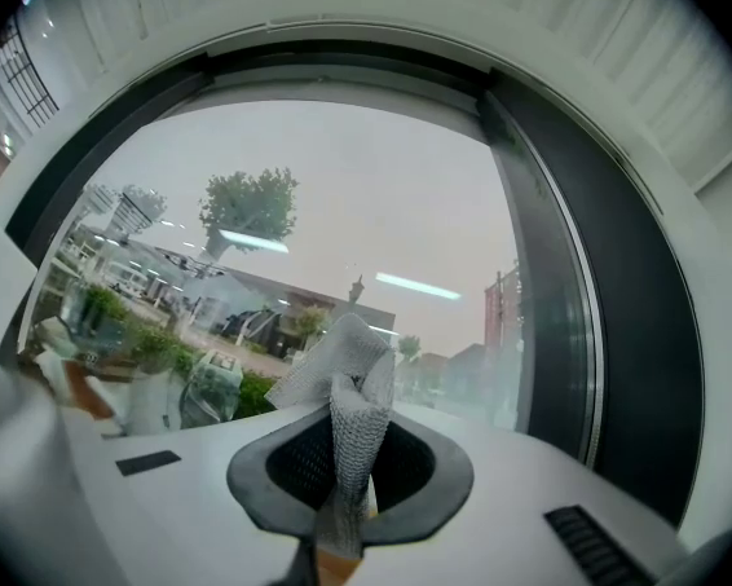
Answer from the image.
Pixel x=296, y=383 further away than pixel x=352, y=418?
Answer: Yes.
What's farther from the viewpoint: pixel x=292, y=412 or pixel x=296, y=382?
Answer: Pixel x=296, y=382.
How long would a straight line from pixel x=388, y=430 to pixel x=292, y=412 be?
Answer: 4.6 cm.
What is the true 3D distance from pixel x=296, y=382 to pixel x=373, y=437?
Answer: 5.4 cm.
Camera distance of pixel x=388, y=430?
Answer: 7.9 cm.
